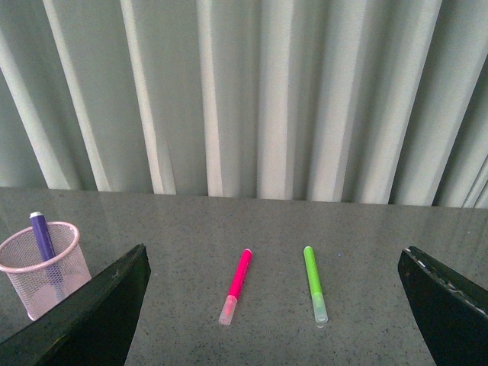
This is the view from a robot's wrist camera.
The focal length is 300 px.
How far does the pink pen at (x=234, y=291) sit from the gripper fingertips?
13.3in
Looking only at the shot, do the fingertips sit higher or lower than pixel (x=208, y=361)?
Higher
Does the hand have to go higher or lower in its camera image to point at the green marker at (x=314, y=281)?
Down
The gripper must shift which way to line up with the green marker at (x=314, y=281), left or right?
Right
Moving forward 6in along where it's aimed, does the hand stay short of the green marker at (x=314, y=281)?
Yep
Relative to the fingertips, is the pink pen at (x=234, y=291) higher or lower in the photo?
Lower
